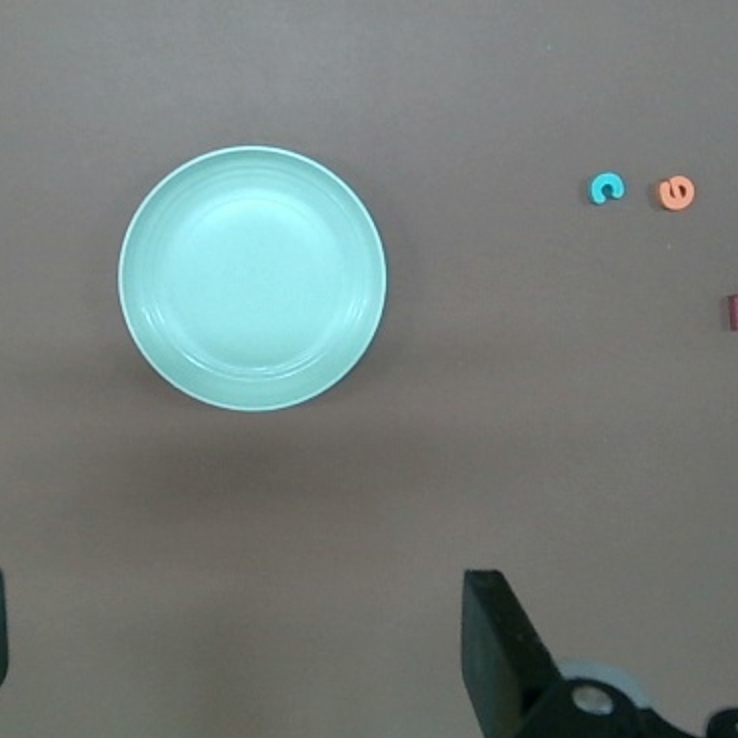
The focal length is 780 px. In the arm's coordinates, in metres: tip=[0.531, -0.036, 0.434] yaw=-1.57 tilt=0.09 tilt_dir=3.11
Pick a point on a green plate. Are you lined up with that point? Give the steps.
Green plate: at (253, 277)
Where the gripper would land: (272, 272)
Error right in the picture ≈ -0.015 m
Error up in the picture ≈ -0.003 m
Picture right, in the arm's axes = (cos(yaw), sin(yaw)) = (cos(-1.57), sin(-1.57)) = (0.001, -1.000)
Picture up, in the arm's axes = (-sin(yaw), cos(yaw)) = (1.000, 0.001)
Move = error right * picture right + error up * picture up = -0.015 * (0.001, -1.000) + (-0.003) * (1.000, 0.001) = (-0.003, 0.015) m
New position = tip + move = (0.531, -0.036) + (-0.003, 0.015) = (0.528, -0.021) m
Distance to move = sqrt((-0.003)^2 + 0.015^2) = 0.015 m
Lined up (within 0.02 m)? 0.015 < 0.02, so yes
